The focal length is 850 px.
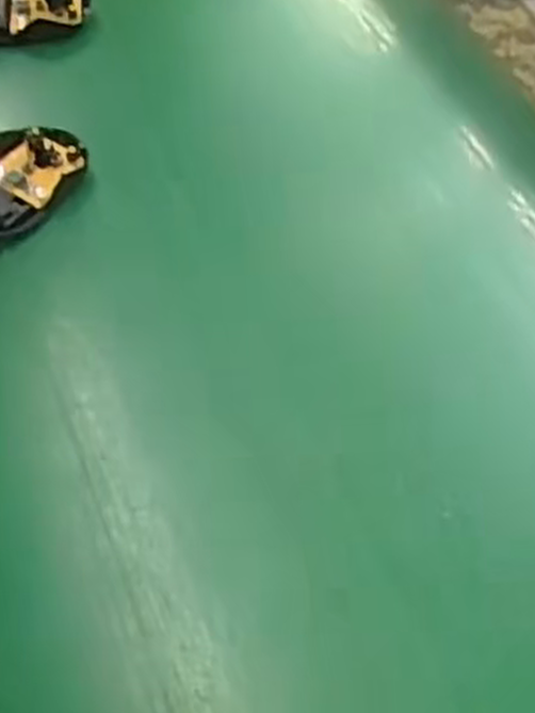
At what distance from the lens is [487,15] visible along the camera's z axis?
633 mm

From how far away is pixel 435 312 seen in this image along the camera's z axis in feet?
2.00

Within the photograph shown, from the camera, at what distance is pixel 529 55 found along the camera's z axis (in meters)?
0.59

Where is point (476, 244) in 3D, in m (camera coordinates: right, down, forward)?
(0.139, -0.071, 0.595)

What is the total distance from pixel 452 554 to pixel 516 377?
5.03 inches

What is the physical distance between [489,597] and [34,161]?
401 mm

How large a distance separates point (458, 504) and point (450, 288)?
14.9 cm

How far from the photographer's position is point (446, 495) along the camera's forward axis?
0.60 metres

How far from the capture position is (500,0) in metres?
0.64

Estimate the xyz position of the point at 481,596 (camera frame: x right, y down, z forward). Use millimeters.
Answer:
(145, 164, 568)

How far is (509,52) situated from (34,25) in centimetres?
31.8

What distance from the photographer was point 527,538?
0.56m

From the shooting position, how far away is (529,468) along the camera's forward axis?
22.60 inches

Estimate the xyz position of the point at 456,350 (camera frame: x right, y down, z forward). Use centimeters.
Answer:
(13.0, -0.1, 60.4)

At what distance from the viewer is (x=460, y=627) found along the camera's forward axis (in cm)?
56.7

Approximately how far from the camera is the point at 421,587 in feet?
1.93
